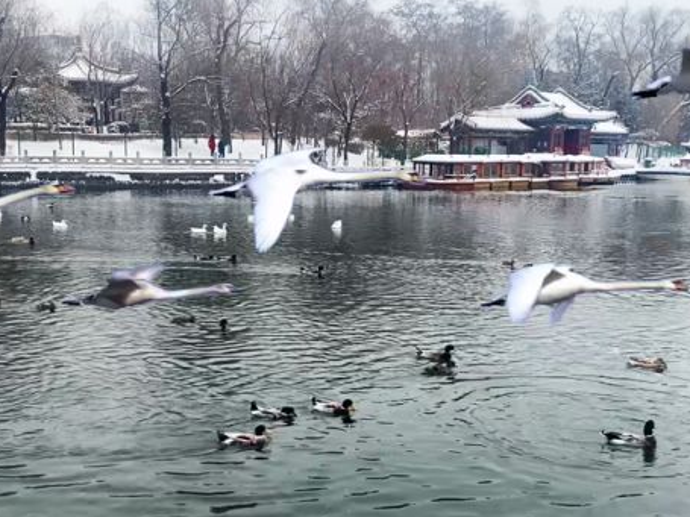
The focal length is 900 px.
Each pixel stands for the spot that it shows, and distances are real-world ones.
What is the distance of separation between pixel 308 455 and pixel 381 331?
33.2 feet

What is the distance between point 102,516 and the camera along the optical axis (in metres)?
14.9

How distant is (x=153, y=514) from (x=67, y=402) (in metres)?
5.83

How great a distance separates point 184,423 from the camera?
1895cm

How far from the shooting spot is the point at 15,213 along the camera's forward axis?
55.7 m

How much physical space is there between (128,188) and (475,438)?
195 ft

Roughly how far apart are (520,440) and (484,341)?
25.6 feet

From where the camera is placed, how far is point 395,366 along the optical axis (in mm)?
23595

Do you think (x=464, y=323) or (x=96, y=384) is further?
(x=464, y=323)

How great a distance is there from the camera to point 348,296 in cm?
3257

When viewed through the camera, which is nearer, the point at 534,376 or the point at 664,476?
the point at 664,476

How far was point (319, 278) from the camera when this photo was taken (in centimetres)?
3558

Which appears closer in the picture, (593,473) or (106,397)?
(593,473)

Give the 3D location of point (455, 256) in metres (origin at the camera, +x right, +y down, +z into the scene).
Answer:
(5.15, -0.07, 41.99)

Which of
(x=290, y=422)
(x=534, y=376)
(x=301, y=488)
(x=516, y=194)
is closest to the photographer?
(x=301, y=488)

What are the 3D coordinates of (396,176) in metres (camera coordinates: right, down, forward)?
(0.34, -0.55, 6.04)

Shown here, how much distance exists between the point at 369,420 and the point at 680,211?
5310cm

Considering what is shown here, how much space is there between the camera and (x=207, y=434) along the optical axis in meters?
18.4

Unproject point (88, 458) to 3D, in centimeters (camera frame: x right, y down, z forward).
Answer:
(-485, 379, 1696)

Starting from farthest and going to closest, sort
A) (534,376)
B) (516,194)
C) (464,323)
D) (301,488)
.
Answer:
(516,194) > (464,323) > (534,376) > (301,488)

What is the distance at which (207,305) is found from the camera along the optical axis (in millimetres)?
30472

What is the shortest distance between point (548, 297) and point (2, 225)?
47.8 metres

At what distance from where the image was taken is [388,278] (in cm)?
3641
